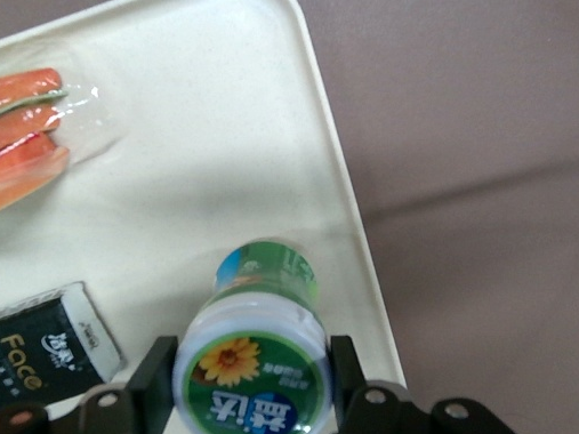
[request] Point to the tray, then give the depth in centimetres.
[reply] 199,99, 21 cm
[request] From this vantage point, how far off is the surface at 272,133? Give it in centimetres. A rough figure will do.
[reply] Its depth is about 22 cm.
